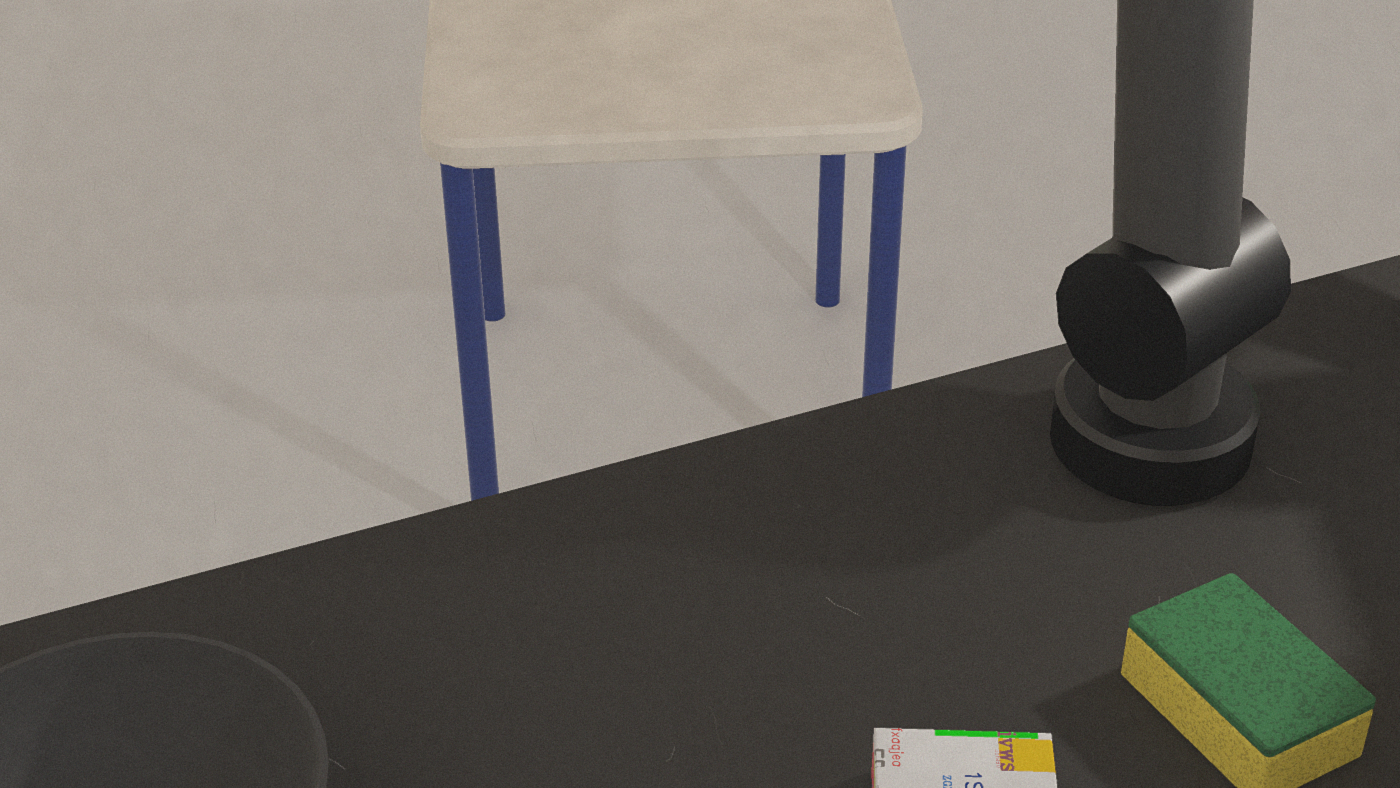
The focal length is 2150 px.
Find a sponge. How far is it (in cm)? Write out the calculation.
Location: (1246, 686)
Opposite edges: (1152, 607), (1335, 767)
Apparent size = √((1335 − 1152)² + (767 − 607)²) = 243 px
Actual size ≈ 10.2 cm
Depth = focal length × actual size / apparent size = 2150 × 10.2 / 243 = 90.2 cm
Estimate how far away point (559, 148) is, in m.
1.839
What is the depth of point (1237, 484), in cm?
107.3
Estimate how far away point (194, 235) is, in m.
2.559
